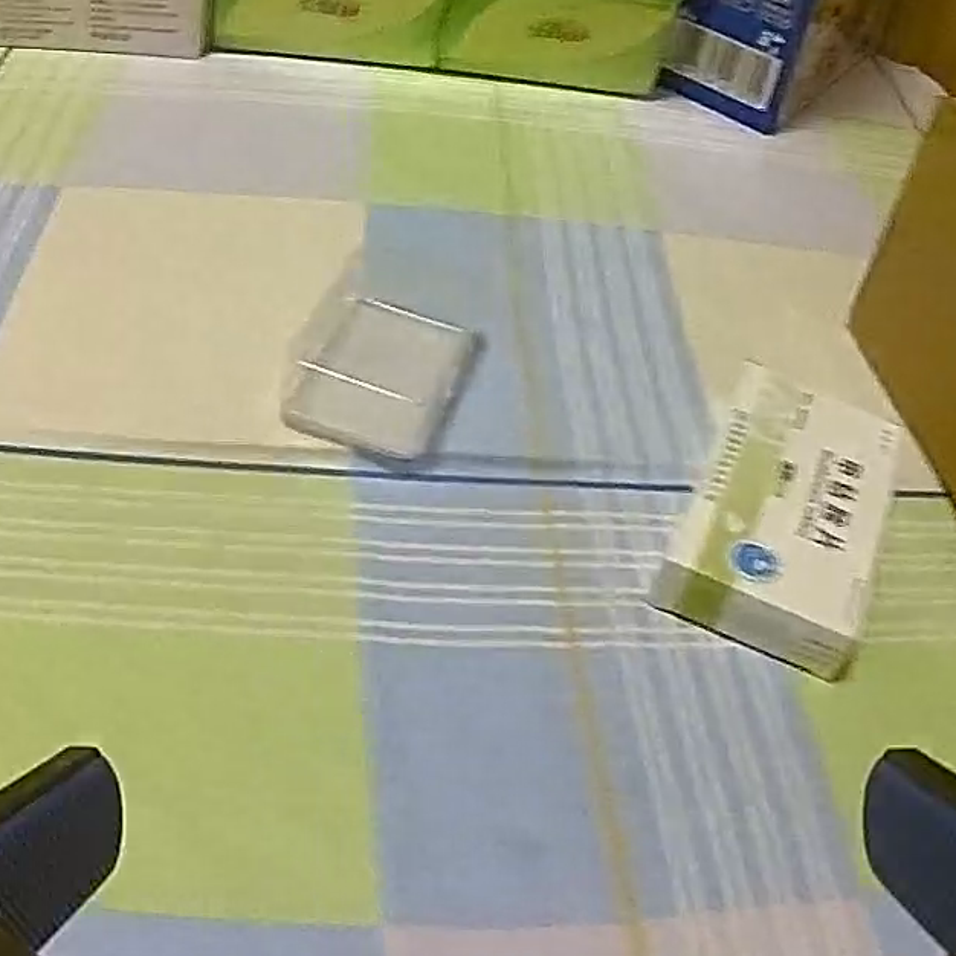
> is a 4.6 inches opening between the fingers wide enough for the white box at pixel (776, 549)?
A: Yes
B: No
A
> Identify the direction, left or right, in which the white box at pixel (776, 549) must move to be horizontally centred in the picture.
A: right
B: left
B
